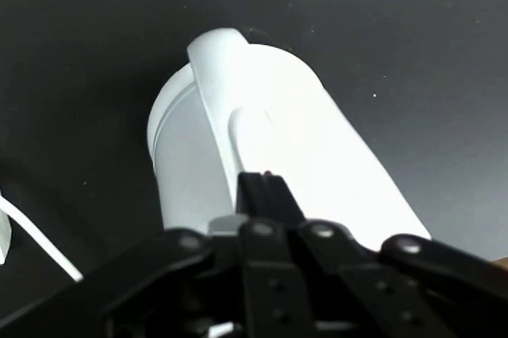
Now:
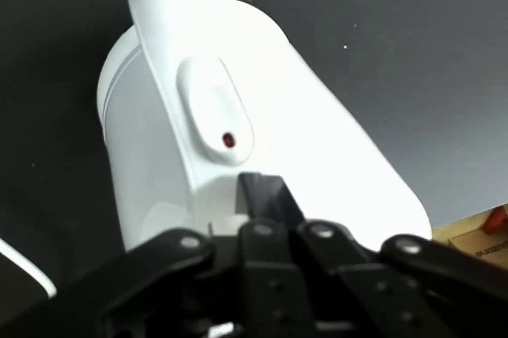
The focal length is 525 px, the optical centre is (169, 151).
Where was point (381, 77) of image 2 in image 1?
[407, 124]
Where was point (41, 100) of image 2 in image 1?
[98, 125]
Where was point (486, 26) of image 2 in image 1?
[507, 83]
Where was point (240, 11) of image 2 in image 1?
[282, 59]
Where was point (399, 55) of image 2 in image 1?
[425, 105]
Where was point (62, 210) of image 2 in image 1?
[105, 226]
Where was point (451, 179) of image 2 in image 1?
[471, 224]
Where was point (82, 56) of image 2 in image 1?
[138, 89]
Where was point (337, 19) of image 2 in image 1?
[369, 70]
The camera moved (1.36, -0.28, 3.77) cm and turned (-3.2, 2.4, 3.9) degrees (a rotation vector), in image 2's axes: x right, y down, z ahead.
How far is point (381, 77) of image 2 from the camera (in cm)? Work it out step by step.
Same point in image 1: (407, 124)
Lens distortion: small
Without the rotation = (407, 124) rotated by (3.2, -2.4, -3.9) degrees = (379, 80)
Disparity in y = 80 − 77 = 3 px, too small to triangulate
Depth by eye ≈ 37.4 cm
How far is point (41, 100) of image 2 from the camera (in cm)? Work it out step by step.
Same point in image 1: (98, 125)
Lens distortion: small
Without the rotation = (98, 125) rotated by (3.2, -2.4, -3.9) degrees = (73, 101)
Disparity in x = 73 − 41 = 32 px
Pixels from centre = 73 − 169 = -96 px
Depth = (focal length × move right − pixels from centre × move ahead) ÷ disparity = (525 × 1.36 − (-96) × 3.77) ÷ 32 = (714 − (-361.92)) ÷ 32 = 1075.92 ÷ 32 = 33.6 cm
